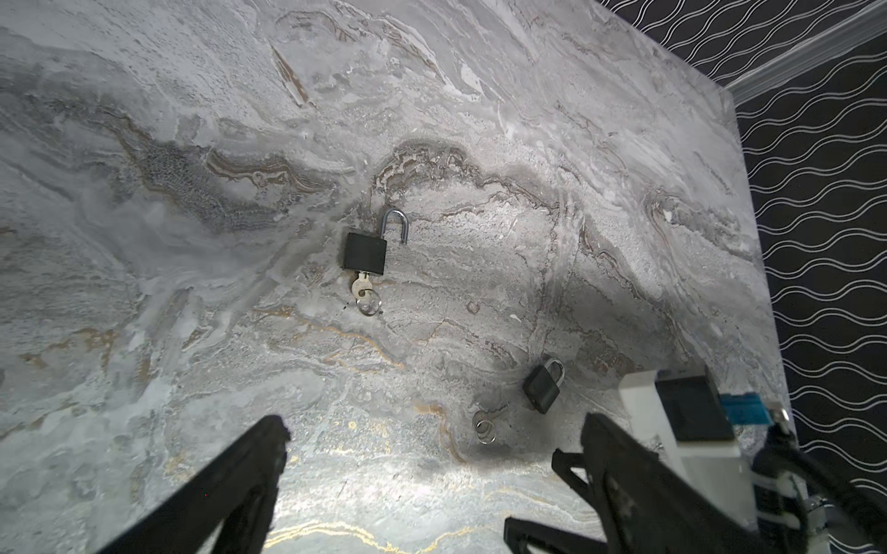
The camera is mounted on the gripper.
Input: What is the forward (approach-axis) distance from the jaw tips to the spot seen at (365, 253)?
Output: 0.163 meters
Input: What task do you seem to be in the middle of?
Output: I seem to be working with small padlocks and their keys, perhaps to lock or unlock them.
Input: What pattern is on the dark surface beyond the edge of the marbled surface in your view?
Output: It has thin, wavy white lines running across it.
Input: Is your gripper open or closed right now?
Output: It's open.
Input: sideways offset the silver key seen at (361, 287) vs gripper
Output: left: 0.057 meters
